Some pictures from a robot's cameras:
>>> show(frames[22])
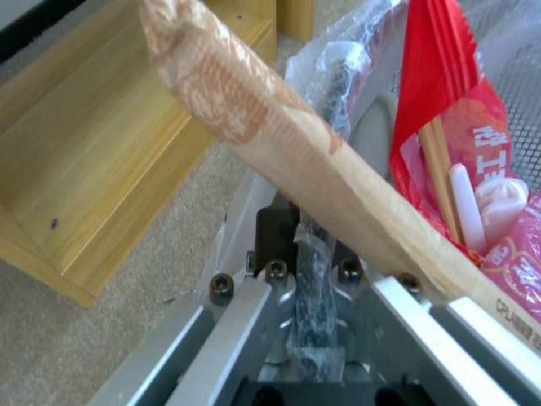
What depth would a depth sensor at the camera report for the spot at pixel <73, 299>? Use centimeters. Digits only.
48.4
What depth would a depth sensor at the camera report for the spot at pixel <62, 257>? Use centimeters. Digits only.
41.4
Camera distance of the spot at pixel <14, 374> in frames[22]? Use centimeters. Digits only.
43.8
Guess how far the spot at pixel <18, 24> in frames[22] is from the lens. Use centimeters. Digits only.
76.1
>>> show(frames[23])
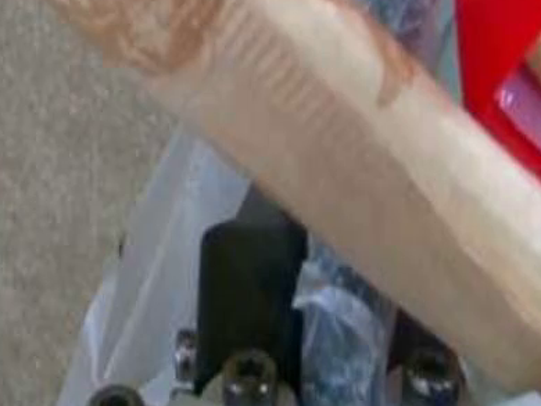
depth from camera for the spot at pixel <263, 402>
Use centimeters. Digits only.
10.3
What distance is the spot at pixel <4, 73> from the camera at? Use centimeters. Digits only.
54.3
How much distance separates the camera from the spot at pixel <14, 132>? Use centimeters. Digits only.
52.1
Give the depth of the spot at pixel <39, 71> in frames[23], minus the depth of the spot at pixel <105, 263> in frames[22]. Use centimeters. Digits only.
8.1
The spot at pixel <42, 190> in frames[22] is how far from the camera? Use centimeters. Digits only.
46.3
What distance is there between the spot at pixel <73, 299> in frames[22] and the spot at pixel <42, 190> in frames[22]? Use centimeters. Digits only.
15.1
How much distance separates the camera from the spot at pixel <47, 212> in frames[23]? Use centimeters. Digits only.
49.7
